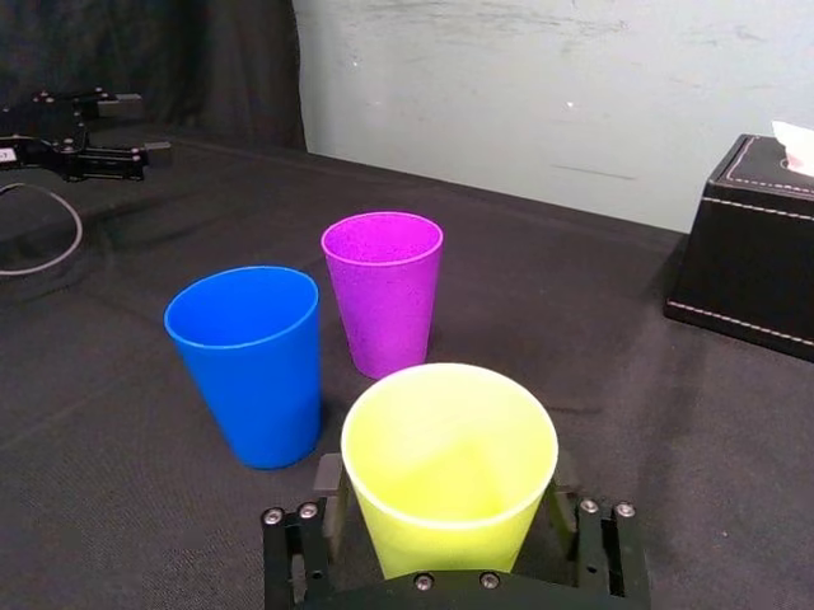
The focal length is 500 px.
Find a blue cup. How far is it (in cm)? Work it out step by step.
Position in the image: (244, 329)
Opposite edges: (241, 268), (243, 463)
Size in the image = sqrt((243 - 241)^2 + (463 - 268)^2) = 195 px
Actual size: about 9.2 cm
Depth = focal length * actual size / size in the image = 500 * 9.2 / 195 = 23.6 cm
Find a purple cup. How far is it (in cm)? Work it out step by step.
Position in the image: (397, 272)
Opposite edges: (339, 304), (437, 278)
Size in the image = sqrt((437 - 339)^2 + (304 - 278)^2) = 101 px
Actual size: about 5.3 cm
Depth = focal length * actual size / size in the image = 500 * 5.3 / 101 = 26.2 cm
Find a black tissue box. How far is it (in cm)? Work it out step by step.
Position in the image: (744, 285)
Opposite edges: (737, 337), (789, 170)
Size in the image = sqrt((789 - 737)^2 + (337 - 170)^2) = 175 px
Actual size: about 10.2 cm
Depth = focal length * actual size / size in the image = 500 * 10.2 / 175 = 29.1 cm
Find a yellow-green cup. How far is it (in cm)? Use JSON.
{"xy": [450, 444], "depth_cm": 17.9}
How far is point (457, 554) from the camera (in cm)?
13.9
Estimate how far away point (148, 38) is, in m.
0.768
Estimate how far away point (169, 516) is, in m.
0.218
